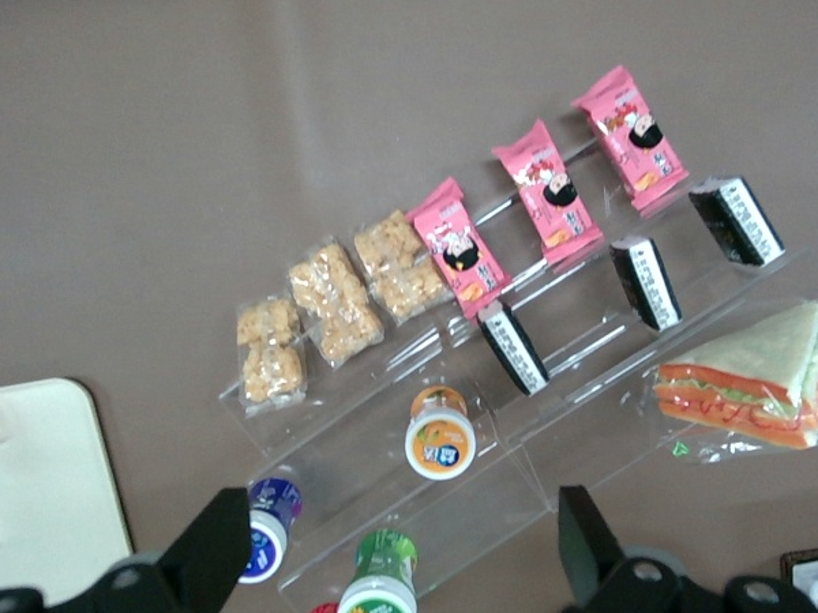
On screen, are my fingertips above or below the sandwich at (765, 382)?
below
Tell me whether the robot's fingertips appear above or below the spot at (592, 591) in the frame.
above
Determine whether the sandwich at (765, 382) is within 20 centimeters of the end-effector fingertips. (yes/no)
no
